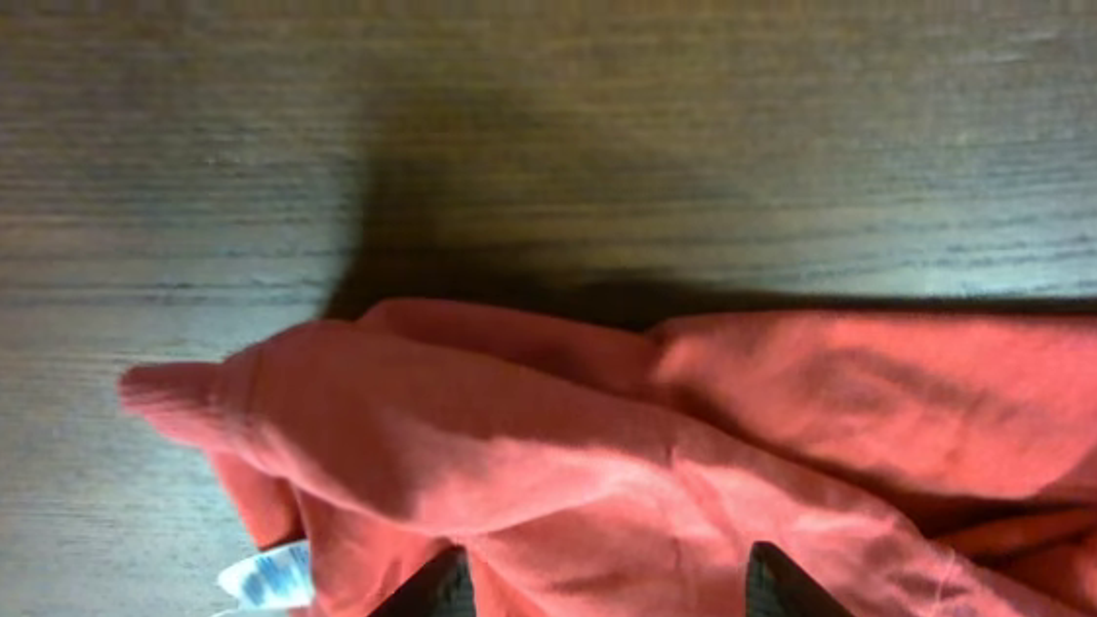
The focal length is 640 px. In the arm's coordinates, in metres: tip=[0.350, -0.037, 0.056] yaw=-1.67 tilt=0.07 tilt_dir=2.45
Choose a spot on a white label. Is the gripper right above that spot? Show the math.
White label: pixel (262, 575)
Going straight down, the gripper lands at: (618, 423)
Offset right in the picture ≈ -0.100 m
Offset up in the picture ≈ -0.066 m
Picture right, in the arm's axes = (cos(yaw), sin(yaw)) = (cos(-1.67), sin(-1.67)) = (-0.099, -0.995)
Picture up, in the arm's axes = (-sin(yaw), cos(yaw)) = (0.995, -0.099)
Move = offset right × picture right + offset up × picture up = -0.100 × (-0.099, -0.995) + (-0.066) × (0.995, -0.099) = (-0.056, 0.106) m
Target = tip + move = (0.350, -0.037) + (-0.056, 0.106) = (0.294, 0.069) m
Length of the move = √((-0.056)² + 0.106²) = 0.120 m
Lined up (within 0.02 m)? 0.120 ≥ 0.02, so no
